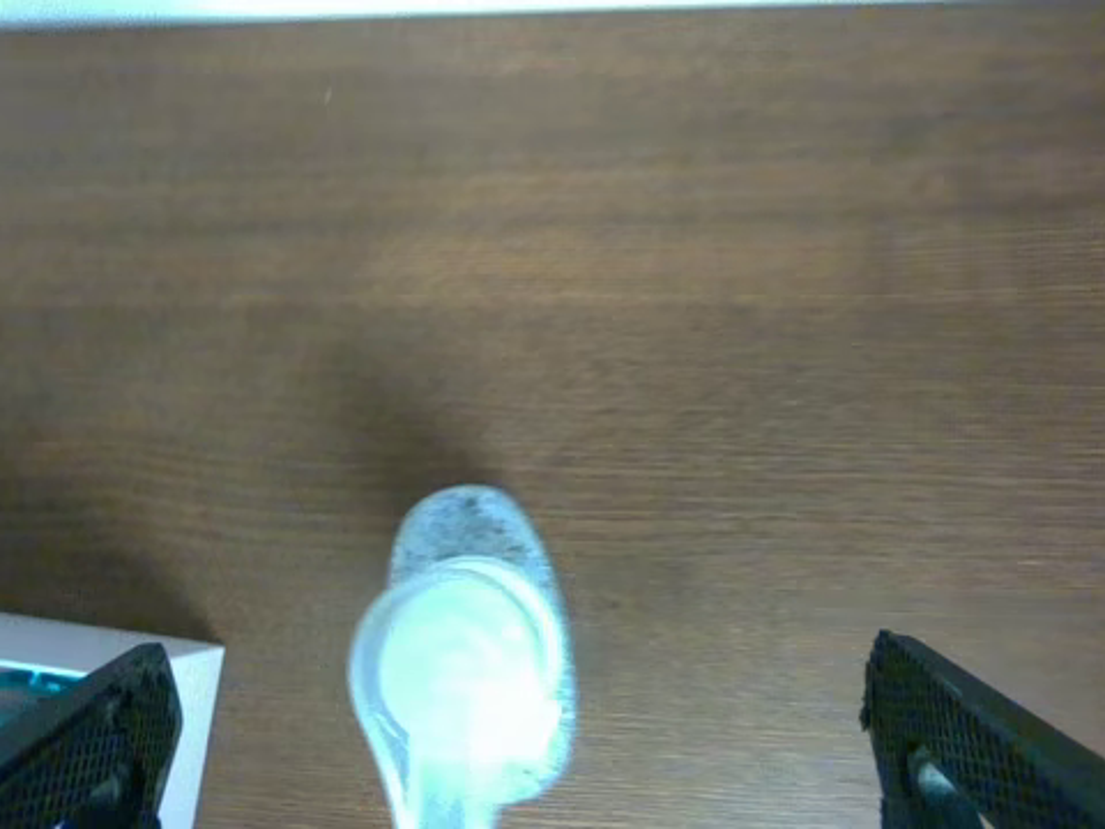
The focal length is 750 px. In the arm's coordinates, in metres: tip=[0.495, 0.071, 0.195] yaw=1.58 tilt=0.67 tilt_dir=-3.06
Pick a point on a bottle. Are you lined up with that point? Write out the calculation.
Bottle: at (463, 657)
Going straight down, the gripper lands at: (506, 662)
Gap right in the image ~ -0.007 m
Gap up in the image ~ 0.001 m
Image right, in the arm's axes = (cos(yaw), sin(yaw)) = (cos(1.58), sin(1.58)) = (-0.009, 1.000)
Image up, in the arm's axes = (-sin(yaw), cos(yaw)) = (-1.000, -0.009)
Move = gap right * image right + gap up * image up = -0.007 * (-0.009, 1.000) + 0.001 * (-1.000, -0.009) = (-0.001, -0.007) m
New position = tip + move = (0.495, 0.071) + (-0.001, -0.007) = (0.494, 0.064) m
Distance to move = sqrt((-0.001)**2 + (-0.007)**2) = 0.007 m
Lined up (within 0.02 m)? 0.007 < 0.02, so yes
